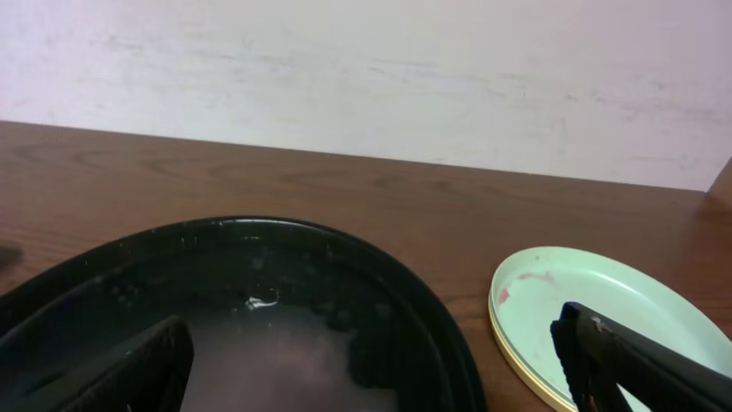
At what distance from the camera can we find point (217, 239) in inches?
14.80

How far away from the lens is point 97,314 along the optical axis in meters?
0.292

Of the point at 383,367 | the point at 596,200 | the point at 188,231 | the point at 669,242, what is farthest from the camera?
the point at 596,200

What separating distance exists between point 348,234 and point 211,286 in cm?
14.1

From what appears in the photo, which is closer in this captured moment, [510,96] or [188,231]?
[188,231]

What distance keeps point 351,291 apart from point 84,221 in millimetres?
307

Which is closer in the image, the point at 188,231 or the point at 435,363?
the point at 435,363

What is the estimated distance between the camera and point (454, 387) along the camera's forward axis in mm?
261

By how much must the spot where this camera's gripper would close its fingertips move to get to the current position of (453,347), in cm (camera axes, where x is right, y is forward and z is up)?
(7.0, 18.9, -7.5)

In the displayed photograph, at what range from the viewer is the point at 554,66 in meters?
0.539

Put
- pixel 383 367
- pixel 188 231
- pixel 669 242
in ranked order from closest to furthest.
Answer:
pixel 383 367 < pixel 188 231 < pixel 669 242

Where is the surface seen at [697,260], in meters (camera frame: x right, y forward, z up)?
(0.402, 0.441, -0.067)

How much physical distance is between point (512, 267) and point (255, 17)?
467mm

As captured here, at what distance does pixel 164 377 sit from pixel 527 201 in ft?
1.743

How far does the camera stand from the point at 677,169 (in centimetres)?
60.8

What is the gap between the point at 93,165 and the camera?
0.510 m

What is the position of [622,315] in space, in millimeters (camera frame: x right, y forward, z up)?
(238, 337, -102)

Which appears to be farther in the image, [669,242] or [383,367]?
[669,242]

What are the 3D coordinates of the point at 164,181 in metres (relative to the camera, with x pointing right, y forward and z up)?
(-0.264, 0.490, 0.031)

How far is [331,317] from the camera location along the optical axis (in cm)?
31.2

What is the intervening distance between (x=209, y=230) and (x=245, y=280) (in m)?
0.073

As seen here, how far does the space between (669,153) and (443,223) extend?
431 millimetres

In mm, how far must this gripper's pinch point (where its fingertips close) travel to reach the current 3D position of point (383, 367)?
201

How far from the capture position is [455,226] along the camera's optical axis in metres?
0.461

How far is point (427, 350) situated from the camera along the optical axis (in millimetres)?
290

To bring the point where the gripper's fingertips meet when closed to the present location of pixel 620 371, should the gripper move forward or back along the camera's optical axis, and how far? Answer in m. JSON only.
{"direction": "back", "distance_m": 0.022}

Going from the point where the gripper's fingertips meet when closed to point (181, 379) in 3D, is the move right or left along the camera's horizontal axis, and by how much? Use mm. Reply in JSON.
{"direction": "left", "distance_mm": 45}
